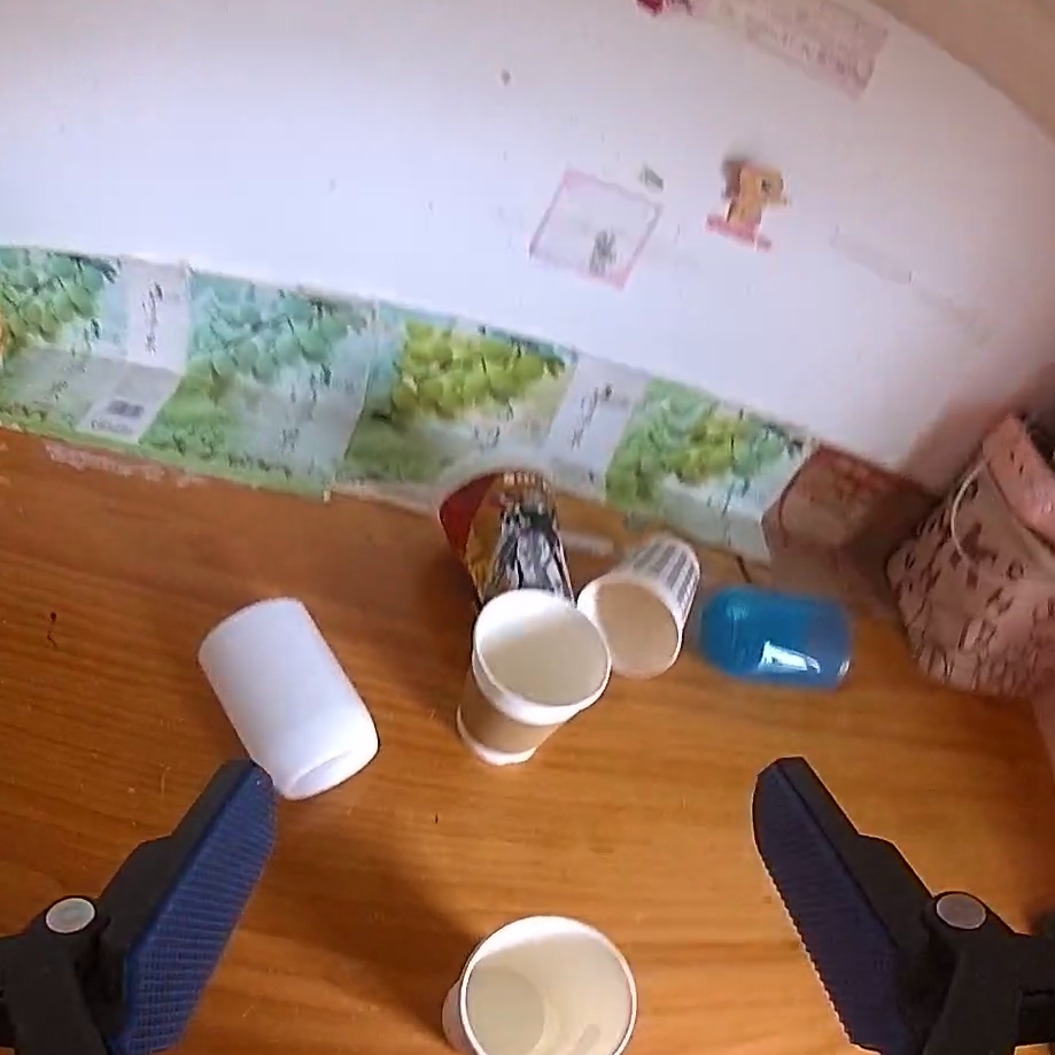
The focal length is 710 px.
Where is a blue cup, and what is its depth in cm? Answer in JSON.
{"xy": [776, 636], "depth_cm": 46.3}
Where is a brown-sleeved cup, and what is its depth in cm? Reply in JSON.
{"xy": [532, 676], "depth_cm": 36.5}
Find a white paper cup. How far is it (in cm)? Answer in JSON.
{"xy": [543, 1001], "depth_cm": 30.8}
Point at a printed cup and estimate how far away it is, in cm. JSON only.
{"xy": [512, 538], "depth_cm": 42.0}
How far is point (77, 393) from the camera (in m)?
0.482
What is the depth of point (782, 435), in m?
0.550
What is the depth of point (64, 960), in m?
0.061
